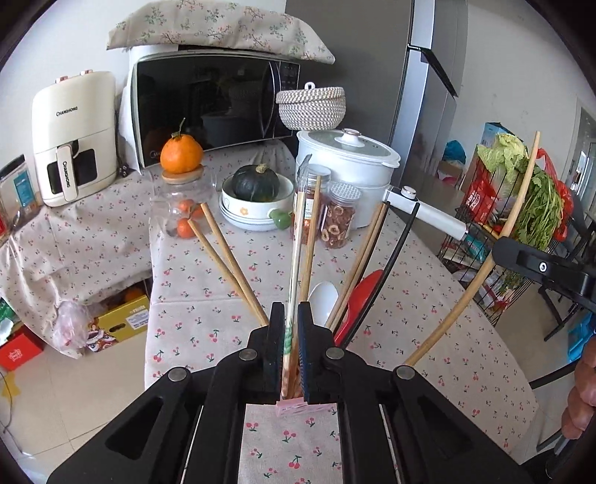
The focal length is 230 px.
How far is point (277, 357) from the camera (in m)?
0.078
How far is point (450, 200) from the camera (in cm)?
178.5
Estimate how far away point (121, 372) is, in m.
0.447
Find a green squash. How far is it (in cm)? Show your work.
Position in the image: (253, 182)
Edges: (231, 182), (279, 182)
Size in pixels = 279 - 231 = 48 px
Actual size: about 9.7 cm
Distance from the camera = focal length * actual size / size in pixels = 230 * 9.7 / 48 = 46.5 cm
